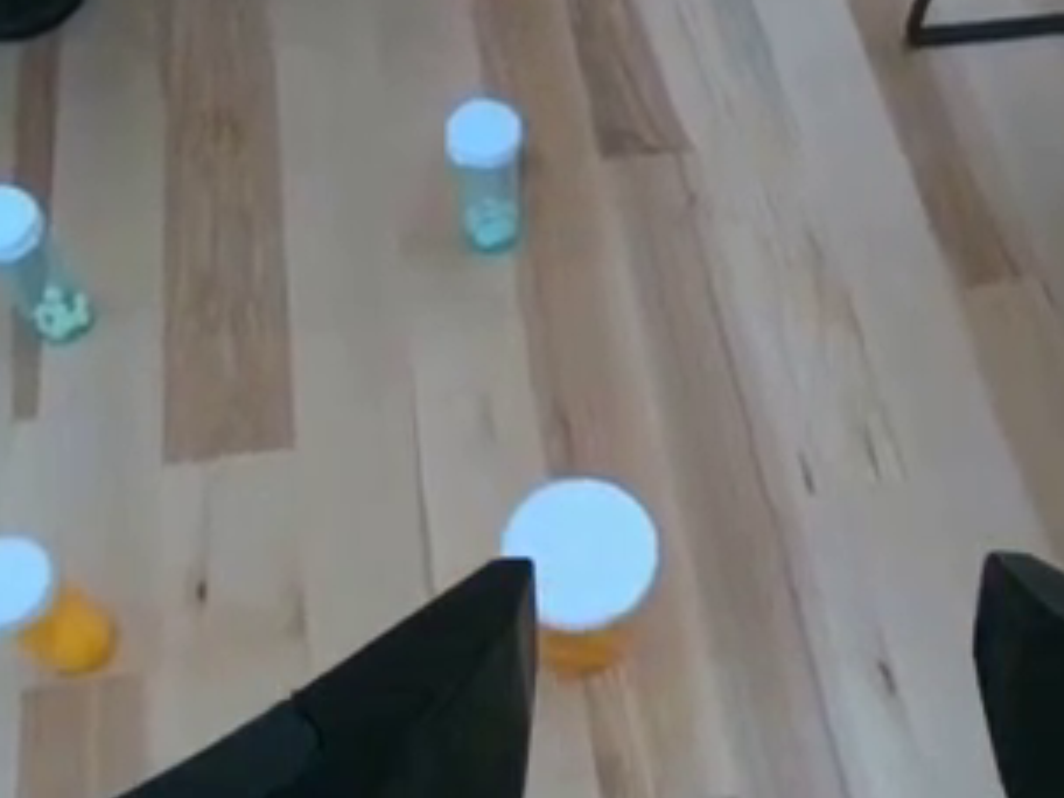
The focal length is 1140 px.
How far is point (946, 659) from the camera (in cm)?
39.0
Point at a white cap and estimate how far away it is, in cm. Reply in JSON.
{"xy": [582, 530], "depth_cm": 33.0}
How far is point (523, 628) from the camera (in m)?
0.095
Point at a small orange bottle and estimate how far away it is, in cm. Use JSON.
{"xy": [22, 610], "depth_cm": 31.2}
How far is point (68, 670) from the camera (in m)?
0.360
